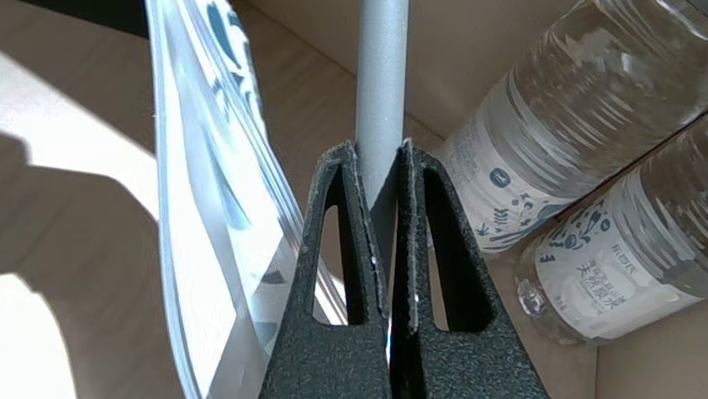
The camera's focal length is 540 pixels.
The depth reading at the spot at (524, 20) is 0.308 meters.
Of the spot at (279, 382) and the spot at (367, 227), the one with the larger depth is the spot at (367, 227).
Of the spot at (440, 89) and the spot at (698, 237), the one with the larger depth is the spot at (440, 89).
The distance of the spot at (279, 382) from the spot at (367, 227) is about 0.037 meters.
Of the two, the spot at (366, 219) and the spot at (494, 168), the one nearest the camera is the spot at (366, 219).
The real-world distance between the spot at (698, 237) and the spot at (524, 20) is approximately 0.144 meters.
